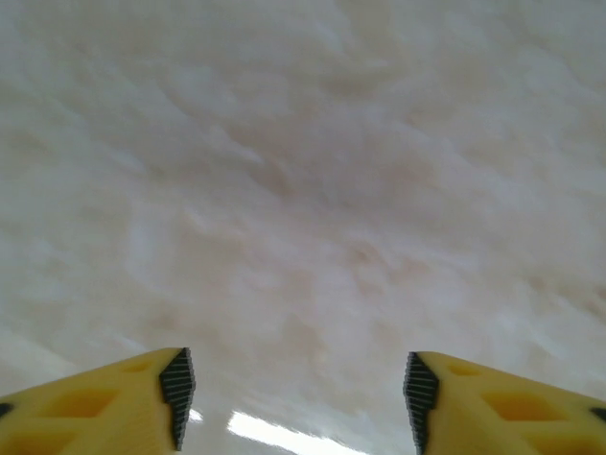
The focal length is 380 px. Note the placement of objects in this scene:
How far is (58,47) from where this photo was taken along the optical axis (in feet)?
0.708

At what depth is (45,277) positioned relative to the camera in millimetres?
208

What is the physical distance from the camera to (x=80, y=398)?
0.232 ft

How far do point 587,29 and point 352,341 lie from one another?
0.707 ft

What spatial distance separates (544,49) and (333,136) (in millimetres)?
127

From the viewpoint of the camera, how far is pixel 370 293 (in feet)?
0.672

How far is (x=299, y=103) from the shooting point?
211 millimetres

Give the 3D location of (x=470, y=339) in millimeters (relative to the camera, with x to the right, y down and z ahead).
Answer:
(90, 60, 203)

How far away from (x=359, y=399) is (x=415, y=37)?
0.663 ft

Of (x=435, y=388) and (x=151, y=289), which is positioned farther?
(x=151, y=289)

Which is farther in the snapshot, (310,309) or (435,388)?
(310,309)

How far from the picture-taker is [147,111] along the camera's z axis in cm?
21.3

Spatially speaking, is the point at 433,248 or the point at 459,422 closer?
the point at 459,422

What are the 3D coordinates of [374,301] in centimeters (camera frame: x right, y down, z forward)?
(3.9, 4.0, 20.5)

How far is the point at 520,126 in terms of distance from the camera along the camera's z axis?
209 mm

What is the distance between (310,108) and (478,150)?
96 millimetres

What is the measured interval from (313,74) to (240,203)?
83 millimetres

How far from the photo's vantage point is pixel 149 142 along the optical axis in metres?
0.212

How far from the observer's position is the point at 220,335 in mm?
205

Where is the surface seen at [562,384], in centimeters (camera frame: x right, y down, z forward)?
(13.8, 8.4, 20.1)

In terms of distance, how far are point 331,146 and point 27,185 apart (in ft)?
0.574
